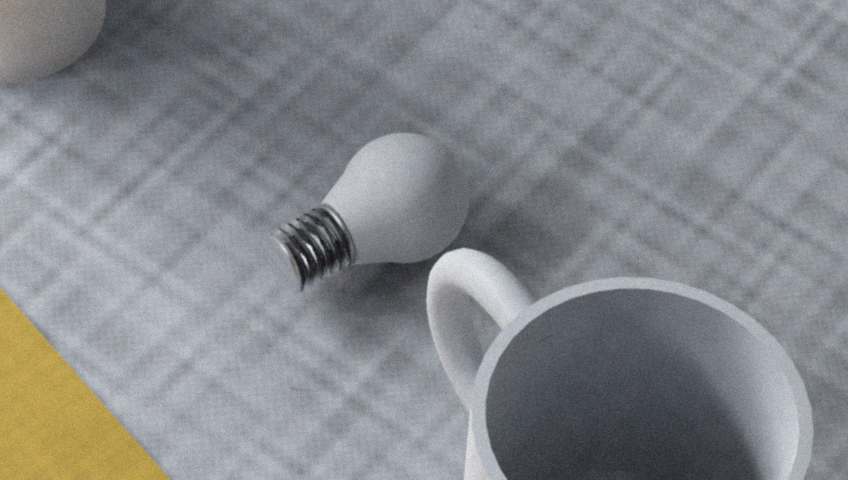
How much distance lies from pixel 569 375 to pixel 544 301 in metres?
0.032

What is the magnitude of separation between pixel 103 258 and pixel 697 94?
16.4cm

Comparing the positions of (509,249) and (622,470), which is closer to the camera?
(622,470)

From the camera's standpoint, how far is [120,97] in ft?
2.320

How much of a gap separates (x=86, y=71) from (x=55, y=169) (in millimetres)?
33

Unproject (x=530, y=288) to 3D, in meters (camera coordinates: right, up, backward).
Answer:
(0.027, -0.012, -0.675)

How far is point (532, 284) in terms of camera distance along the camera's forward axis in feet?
2.217

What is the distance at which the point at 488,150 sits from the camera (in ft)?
2.299

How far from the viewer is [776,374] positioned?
57.2 centimetres

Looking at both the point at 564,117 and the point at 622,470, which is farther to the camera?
the point at 564,117

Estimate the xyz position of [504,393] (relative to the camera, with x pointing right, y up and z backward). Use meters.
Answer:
(0.018, -0.033, -0.586)

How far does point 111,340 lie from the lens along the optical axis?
66.1cm

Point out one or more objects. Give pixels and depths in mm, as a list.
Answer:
- mug (616, 380): 608 mm

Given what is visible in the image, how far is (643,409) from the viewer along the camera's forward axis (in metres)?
0.617

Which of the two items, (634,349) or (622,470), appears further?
(622,470)

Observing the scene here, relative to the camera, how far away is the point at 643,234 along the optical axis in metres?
0.686

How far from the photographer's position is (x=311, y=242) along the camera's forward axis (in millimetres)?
653

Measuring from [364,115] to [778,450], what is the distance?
0.569 feet
